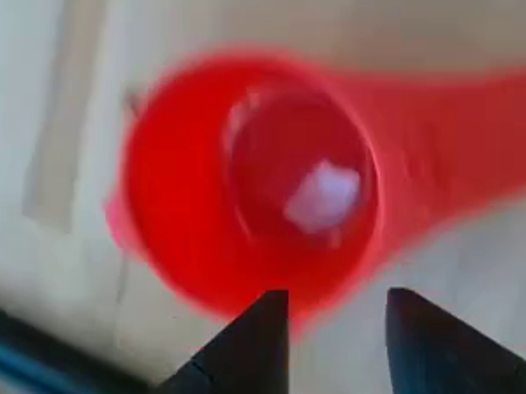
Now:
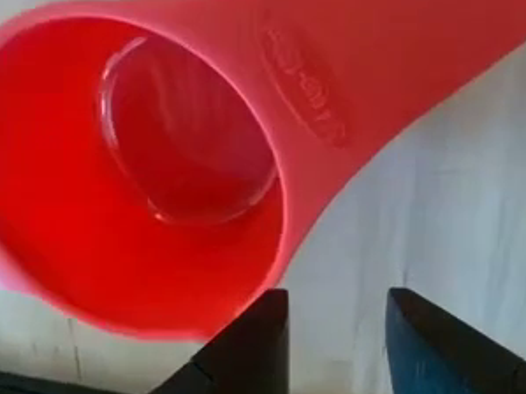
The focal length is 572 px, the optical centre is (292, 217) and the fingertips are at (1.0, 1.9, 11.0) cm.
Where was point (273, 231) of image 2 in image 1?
[346, 255]
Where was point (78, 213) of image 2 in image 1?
[189, 204]
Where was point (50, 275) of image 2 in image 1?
[160, 250]
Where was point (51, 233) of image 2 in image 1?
[168, 213]
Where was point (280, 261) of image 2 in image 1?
[354, 281]
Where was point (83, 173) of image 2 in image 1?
[201, 174]
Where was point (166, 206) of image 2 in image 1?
[249, 219]
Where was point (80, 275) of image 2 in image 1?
[180, 256]
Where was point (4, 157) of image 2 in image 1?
[160, 145]
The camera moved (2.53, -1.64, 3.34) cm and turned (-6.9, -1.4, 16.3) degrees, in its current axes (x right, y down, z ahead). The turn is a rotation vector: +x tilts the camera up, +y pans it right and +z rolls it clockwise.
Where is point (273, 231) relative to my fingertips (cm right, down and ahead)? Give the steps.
Same point in image 1: (346, 255)
Lens distortion: small
With the camera's turn undone = (346, 255) rotated by (6.9, 1.4, -16.3) degrees = (359, 168)
Shift in x = 359 − 273 = 86 px
Pixels from centre = 359 − 292 = 67 px
Depth = (focal length × move right − pixels from centre × move ahead) ÷ shift = (572 × 2.53 − 67 × 3.34) ÷ 86 = (1447.16 − 223.78) ÷ 86 = 1223.38 ÷ 86 = 14.2 cm
Right of the camera = (x − centre x) × depth ÷ focal length = (273 − 292) × 14.2 ÷ 572 = -0.5 cm
Down from the camera = (y − centre y) × depth ÷ focal length = (231 − 217) × 14.2 ÷ 572 = 0.3 cm
From the fingertips = (right, down, depth) − fingertips = (-0.5, 0.3, 14.2) − (1.0, 1.9, 11.0) = (-1.5, -1.6, 3.2) cm
Would the fingertips close on that exact spot? no
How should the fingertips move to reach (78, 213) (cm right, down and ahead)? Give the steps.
Same point in image 1: (189, 204)
Lens distortion: small
With the camera's turn undone = (189, 204) rotated by (6.9, 1.4, -16.3) degrees = (193, 163)
Shift in x = 193 − 78 = 115 px
Pixels from centre = 193 − 292 = -99 px
Depth = (focal length × move right − pixels from centre × move ahead) ÷ shift = (572 × 2.53 − (-99) × 3.34) ÷ 115 = (1447.16 − (-330.66)) ÷ 115 = 1777.82 ÷ 115 = 15.5 cm
Right of the camera = (x − centre x) × depth ÷ focal length = (78 − 292) × 15.5 ÷ 572 = -5.8 cm
Down from the camera = (y − centre y) × depth ÷ focal length = (213 − 217) × 15.5 ÷ 572 = -0.1 cm
From the fingertips = (right, down, depth) − fingertips = (-5.8, -0.1, 15.5) − (1.0, 1.9, 11.0) = (-6.8, -2.0, 4.5) cm
Would the fingertips close on that exact spot? no
